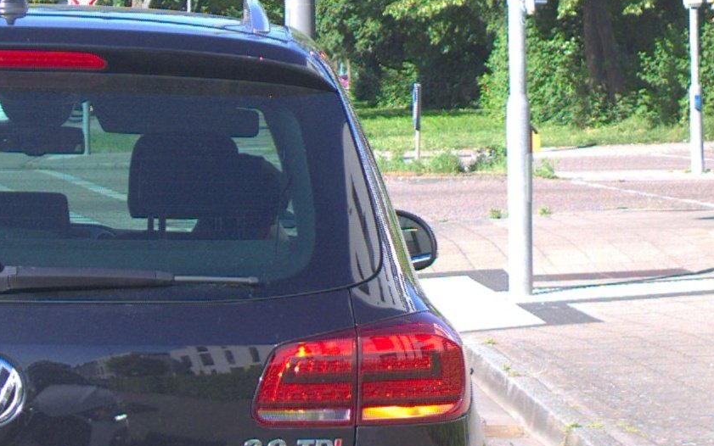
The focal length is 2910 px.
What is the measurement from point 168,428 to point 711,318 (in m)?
13.3

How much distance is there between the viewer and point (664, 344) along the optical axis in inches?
616

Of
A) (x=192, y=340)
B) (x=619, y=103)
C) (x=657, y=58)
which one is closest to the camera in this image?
(x=192, y=340)

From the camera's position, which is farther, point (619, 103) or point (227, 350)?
point (619, 103)

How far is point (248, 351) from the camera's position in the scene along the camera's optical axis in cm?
478

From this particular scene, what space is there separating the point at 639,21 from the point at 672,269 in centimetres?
3197

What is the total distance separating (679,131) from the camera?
162 feet

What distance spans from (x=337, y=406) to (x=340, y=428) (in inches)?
1.7

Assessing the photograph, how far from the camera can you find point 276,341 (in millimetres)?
4745

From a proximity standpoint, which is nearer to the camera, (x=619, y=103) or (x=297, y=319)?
(x=297, y=319)

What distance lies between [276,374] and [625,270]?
1723 cm

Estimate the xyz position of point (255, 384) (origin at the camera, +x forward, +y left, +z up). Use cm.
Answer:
(470, 16, -26)

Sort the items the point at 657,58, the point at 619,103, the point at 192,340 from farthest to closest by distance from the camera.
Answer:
1. the point at 657,58
2. the point at 619,103
3. the point at 192,340

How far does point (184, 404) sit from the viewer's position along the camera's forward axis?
15.7 ft

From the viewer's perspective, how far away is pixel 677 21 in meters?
53.3

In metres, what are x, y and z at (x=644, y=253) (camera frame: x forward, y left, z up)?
(22.80, -2.23, -0.23)

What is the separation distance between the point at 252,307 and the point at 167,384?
24 cm

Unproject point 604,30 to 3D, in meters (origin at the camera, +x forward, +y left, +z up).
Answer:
(59.15, -4.99, 3.86)

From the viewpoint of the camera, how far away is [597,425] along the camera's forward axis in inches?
483

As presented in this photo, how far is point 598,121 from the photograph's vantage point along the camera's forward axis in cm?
5317

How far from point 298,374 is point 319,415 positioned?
9cm

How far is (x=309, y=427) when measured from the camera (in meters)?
4.74
